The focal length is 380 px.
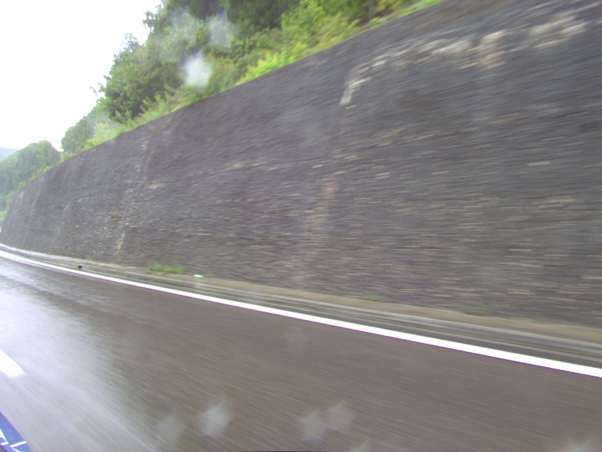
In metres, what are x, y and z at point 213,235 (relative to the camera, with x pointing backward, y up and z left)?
(-10.96, -0.26, 2.58)

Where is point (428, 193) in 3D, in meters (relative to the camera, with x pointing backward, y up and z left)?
(-7.11, 0.58, -2.37)

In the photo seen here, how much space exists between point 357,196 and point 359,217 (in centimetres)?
47

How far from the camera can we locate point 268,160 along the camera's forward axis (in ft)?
33.5

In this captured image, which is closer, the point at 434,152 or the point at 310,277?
the point at 434,152

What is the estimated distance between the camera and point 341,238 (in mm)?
8027

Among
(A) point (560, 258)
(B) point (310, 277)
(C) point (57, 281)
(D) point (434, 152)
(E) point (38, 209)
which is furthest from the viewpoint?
(E) point (38, 209)

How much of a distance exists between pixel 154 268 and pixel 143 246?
148cm

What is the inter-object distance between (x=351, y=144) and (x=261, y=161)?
2.90m

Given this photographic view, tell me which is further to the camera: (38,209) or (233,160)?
(38,209)

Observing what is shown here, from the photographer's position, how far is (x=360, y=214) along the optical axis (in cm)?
793

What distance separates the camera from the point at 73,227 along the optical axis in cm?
1946

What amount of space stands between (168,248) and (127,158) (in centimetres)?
693

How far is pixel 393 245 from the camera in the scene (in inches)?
286

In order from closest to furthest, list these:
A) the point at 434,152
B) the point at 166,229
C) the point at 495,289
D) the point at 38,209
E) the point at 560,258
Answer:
1. the point at 560,258
2. the point at 495,289
3. the point at 434,152
4. the point at 166,229
5. the point at 38,209

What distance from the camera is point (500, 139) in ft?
21.6

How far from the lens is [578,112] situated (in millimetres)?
5975

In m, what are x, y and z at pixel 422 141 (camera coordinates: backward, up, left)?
(-7.41, 1.59, -2.35)

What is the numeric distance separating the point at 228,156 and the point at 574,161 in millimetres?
8664

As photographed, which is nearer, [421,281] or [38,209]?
[421,281]

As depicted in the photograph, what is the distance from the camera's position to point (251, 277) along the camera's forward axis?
30.7 feet

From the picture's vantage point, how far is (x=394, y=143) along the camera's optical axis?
781 cm

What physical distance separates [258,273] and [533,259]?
5.78m
